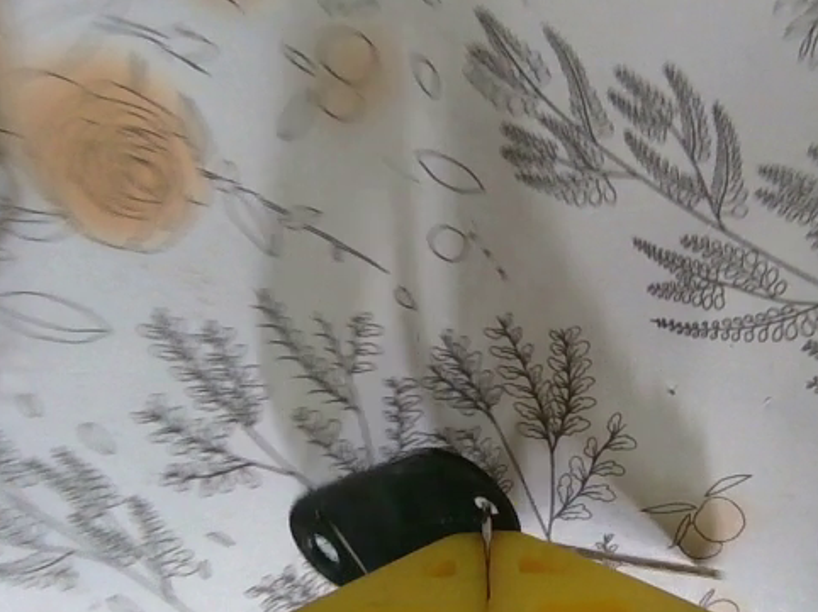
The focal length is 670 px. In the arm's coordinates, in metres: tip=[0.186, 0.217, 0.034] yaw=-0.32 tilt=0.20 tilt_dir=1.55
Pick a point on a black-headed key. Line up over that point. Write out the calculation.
Black-headed key: pixel (392, 516)
Going straight down, the gripper lands at: (492, 481)
Offset right in the picture ≈ -0.016 m
Offset up in the picture ≈ -0.002 m
Picture right, in the arm's axes = (cos(yaw), sin(yaw)) = (cos(-0.32), sin(-0.32)) = (0.949, -0.315)
Picture up, in the arm's axes = (-sin(yaw), cos(yaw)) = (0.315, 0.949)
Move = offset right × picture right + offset up × picture up = -0.016 × (0.949, -0.315) + (-0.002) × (0.315, 0.949) = (-0.016, 0.003) m
Goal = tip + move = (0.186, 0.217) + (-0.016, 0.003) = (0.170, 0.220) m
Distance to move = √((-0.016)² + 0.003²) = 0.016 m
Already lined up (within 0.02 m)? 0.016 < 0.02, so yes
